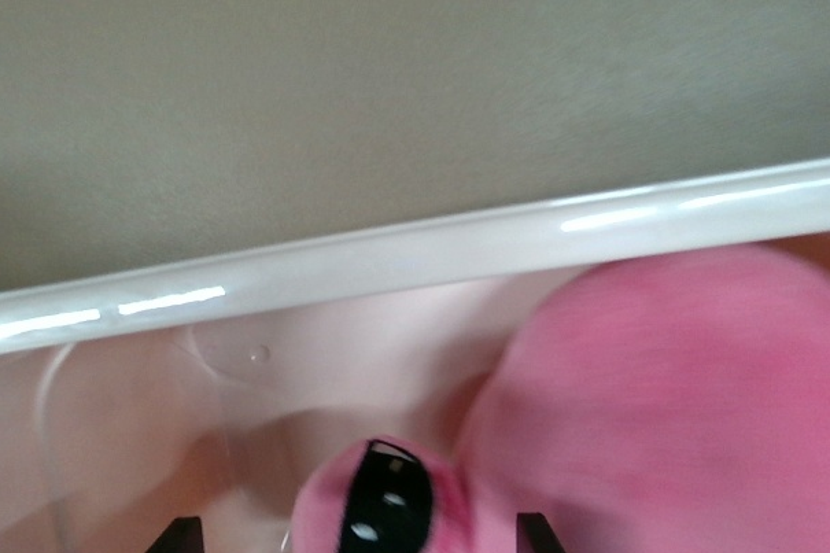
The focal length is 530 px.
In the photo, does the toy at (655,412) appear to the left of the hand? Answer yes or no.
No

Range to the toy at (655,412)?
About 16.2 centimetres

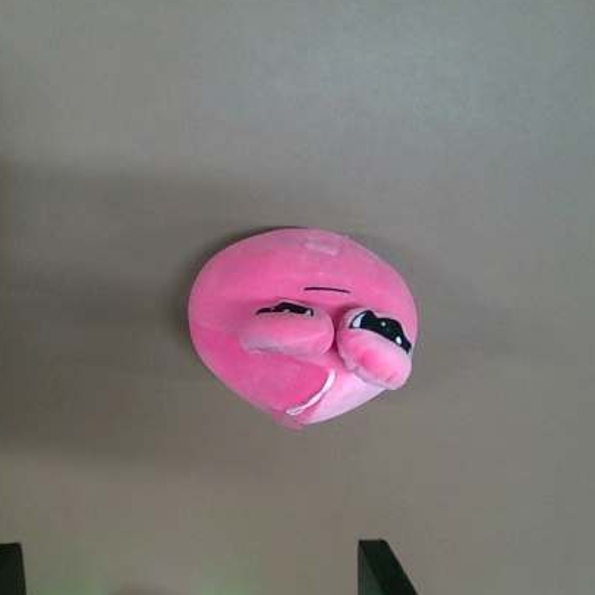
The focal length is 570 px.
In the photo, does the hot-pink toy appear to the left of the hand? Answer yes or no.
No

Range to the hot-pink toy?
About 35.8 centimetres

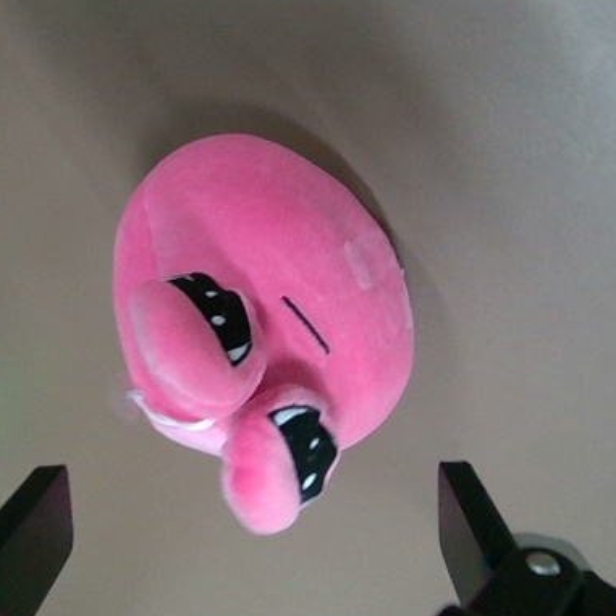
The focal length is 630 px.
Range to the toy at (265,329)?
About 27.4 centimetres

